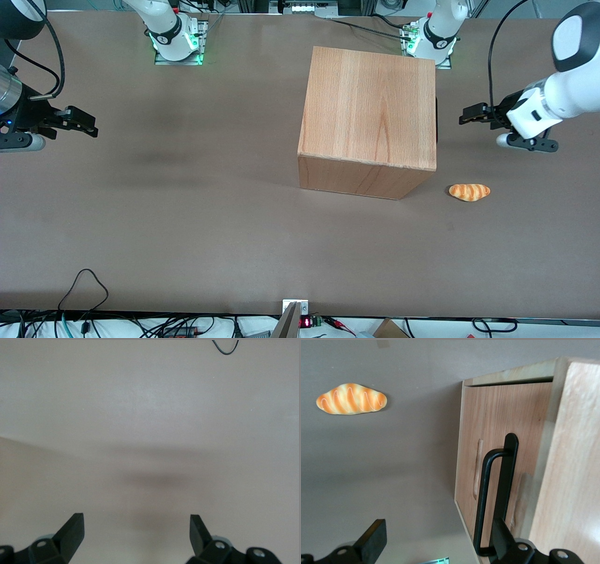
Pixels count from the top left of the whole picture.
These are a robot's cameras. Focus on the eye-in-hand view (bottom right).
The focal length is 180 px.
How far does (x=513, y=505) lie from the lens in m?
0.225

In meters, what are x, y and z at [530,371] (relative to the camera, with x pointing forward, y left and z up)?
(0.180, -0.078, 0.083)

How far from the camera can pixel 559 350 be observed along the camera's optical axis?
0.461 m

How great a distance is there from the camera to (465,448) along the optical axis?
429mm

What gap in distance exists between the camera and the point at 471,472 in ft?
1.274

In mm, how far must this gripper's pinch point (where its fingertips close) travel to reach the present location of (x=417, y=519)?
405

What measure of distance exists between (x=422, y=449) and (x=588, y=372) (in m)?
0.380

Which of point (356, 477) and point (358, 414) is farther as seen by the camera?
point (356, 477)

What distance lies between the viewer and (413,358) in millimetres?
401

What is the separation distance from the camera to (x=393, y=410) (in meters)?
0.426

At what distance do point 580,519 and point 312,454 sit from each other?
52.1 cm

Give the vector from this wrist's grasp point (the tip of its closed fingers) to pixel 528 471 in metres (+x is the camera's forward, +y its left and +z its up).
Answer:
(0.028, -0.094, 0.034)

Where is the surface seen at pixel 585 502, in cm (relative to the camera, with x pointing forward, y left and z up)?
(18.7, -13.8, -5.0)

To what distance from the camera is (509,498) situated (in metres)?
0.236

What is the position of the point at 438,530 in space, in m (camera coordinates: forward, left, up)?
(0.562, 0.043, -0.235)

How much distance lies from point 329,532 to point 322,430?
0.926ft

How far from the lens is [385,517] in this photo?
20.06 inches

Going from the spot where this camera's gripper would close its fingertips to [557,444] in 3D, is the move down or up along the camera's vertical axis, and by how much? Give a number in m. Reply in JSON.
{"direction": "up", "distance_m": 0.061}

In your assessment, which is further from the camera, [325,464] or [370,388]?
[325,464]

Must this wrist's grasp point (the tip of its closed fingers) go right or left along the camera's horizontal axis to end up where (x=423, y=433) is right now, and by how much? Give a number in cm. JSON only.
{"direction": "left", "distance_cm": 6.0}

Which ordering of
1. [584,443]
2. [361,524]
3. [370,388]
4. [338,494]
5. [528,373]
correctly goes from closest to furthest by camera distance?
[584,443] → [528,373] → [370,388] → [338,494] → [361,524]

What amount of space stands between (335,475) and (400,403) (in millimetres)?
240

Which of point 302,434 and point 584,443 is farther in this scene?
point 302,434

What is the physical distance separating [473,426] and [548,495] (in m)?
0.222

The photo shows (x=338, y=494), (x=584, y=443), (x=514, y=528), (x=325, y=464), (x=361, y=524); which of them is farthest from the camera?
(x=361, y=524)

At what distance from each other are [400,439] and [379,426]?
0.055 meters

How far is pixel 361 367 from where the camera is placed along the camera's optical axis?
386 millimetres
